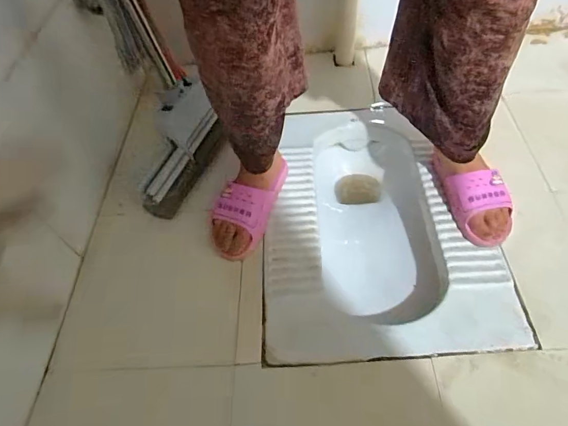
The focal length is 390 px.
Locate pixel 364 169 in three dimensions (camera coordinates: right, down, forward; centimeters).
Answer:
(19.9, -10.5, 94.7)

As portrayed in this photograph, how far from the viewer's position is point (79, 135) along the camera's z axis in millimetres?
737

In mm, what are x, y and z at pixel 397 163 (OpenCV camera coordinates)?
(267, -117, 906)

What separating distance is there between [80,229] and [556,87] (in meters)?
1.137

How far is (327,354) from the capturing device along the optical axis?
24.13 inches

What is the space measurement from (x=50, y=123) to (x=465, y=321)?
0.765 meters

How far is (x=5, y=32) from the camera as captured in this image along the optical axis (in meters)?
0.592

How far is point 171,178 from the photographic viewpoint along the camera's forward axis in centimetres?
74.3

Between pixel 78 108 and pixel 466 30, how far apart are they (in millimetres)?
654

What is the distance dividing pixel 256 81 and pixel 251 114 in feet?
0.212

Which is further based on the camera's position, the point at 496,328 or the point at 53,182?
the point at 53,182

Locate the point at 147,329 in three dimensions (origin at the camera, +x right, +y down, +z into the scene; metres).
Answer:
(-0.268, 0.230, 0.783)

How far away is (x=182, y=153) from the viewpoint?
75.9 cm

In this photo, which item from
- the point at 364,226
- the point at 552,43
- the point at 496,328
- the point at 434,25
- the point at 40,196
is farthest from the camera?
the point at 552,43

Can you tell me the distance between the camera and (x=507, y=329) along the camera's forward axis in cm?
57.9

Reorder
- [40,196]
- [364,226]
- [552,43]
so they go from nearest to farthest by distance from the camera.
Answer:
[40,196] → [364,226] → [552,43]

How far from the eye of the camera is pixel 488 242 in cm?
64.7

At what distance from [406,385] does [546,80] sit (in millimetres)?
872

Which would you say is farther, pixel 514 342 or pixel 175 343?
pixel 175 343

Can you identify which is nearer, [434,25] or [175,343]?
[434,25]

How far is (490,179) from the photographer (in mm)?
668

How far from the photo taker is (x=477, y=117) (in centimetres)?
62.2

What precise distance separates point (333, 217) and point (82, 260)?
52.6 cm
